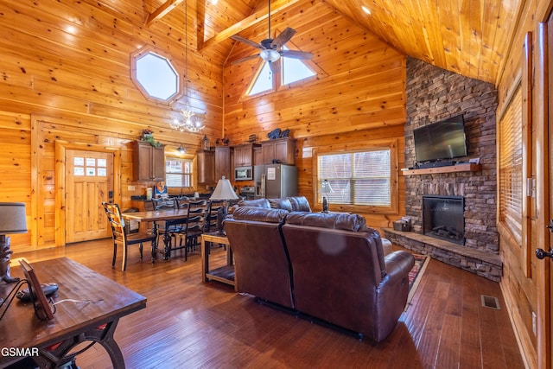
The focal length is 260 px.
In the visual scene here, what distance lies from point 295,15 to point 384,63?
9.45 feet

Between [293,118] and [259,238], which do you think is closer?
[259,238]

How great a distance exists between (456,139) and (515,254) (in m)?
2.29

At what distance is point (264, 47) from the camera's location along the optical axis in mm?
4199

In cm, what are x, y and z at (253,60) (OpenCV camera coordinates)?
(-70, -378, 793)

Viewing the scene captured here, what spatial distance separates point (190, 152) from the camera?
7.79 meters

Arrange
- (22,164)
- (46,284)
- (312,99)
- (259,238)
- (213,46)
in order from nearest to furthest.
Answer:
(46,284) < (259,238) < (22,164) < (312,99) < (213,46)

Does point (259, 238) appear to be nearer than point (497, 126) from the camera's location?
Yes

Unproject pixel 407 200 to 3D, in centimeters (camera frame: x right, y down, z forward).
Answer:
(269, 34, 532)

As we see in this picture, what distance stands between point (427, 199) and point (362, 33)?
12.8 feet

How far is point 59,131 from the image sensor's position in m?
5.41

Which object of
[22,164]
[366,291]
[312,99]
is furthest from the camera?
[312,99]

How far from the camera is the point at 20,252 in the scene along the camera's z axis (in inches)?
192

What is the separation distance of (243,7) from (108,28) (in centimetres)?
373

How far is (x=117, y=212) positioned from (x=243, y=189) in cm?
412

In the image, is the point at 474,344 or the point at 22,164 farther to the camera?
the point at 22,164

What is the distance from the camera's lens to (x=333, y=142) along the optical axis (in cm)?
641

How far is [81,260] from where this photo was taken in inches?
170

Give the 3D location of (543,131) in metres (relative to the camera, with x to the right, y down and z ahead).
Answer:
(1.43, -0.28, 1.39)

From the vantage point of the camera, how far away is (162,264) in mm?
4074

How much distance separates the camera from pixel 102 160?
606cm

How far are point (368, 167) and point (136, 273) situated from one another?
4952 millimetres

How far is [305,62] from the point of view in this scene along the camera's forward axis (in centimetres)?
688
